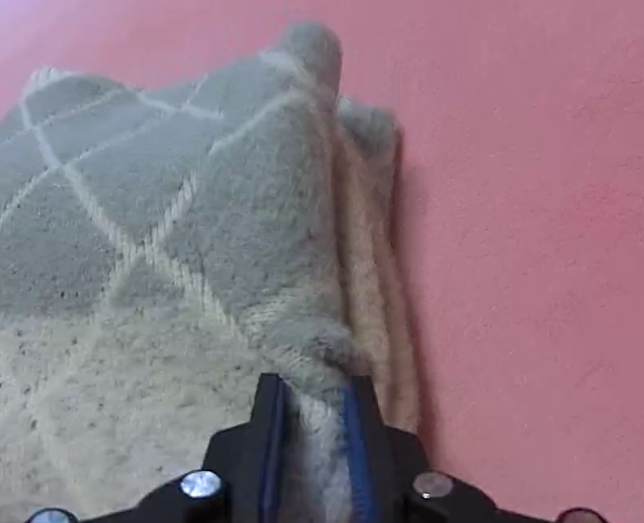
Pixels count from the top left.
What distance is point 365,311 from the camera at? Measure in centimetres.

~13.5 cm

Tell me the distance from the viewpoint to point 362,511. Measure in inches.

~3.0 in

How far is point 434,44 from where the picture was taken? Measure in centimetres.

~25.0 cm

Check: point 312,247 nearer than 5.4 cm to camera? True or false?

False

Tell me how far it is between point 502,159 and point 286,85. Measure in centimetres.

~9.6 cm

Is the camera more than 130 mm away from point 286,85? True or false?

True

